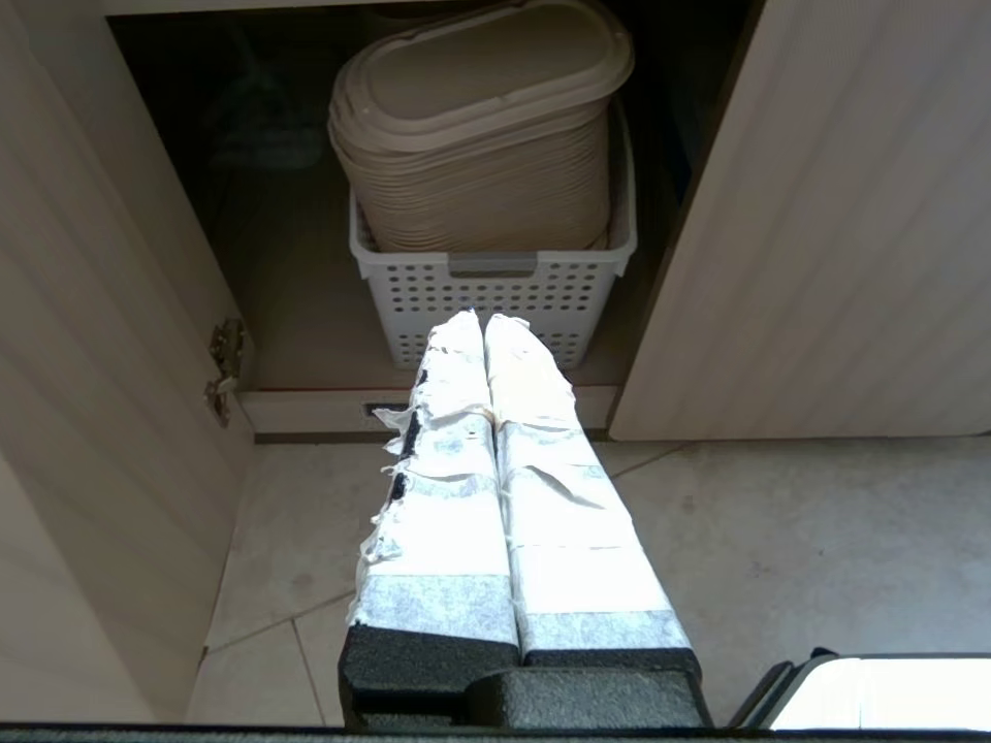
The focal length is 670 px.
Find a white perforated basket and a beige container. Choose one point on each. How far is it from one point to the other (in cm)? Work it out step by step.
White perforated basket: pixel (546, 287), depth ≈ 62.5 cm
Beige container: pixel (469, 125), depth ≈ 51.4 cm
Offset across the image ≈ 13.5 cm
Depth offset = 62.5 − 51.4 = 11.1 cm
Total distance = √(offset across the image² + depth offset²) = √(13.5² + 11.1²) = 17.5 cm
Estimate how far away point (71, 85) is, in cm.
42.1
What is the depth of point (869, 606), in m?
0.67
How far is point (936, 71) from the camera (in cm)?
35.9
